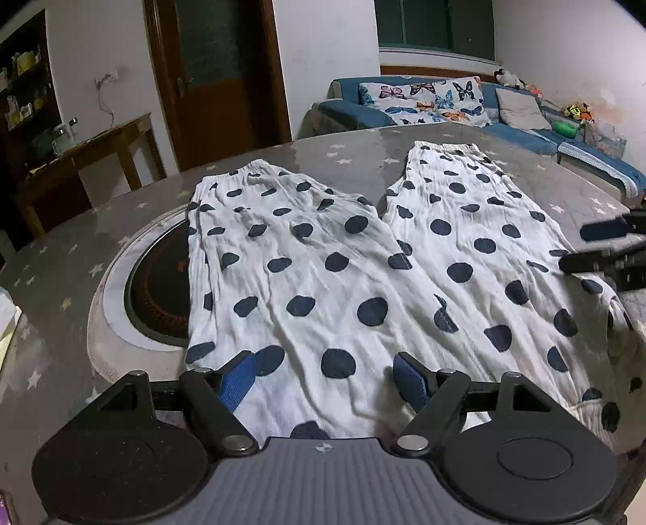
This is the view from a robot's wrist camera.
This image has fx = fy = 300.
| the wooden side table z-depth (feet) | 3 |
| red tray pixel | red tray not visible |
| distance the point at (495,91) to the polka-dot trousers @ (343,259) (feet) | 10 |
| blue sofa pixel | (521,135) |
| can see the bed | false |
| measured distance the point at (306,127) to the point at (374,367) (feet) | 7 |
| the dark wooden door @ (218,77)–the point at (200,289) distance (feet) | 8 |
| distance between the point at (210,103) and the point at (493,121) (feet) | 8 |
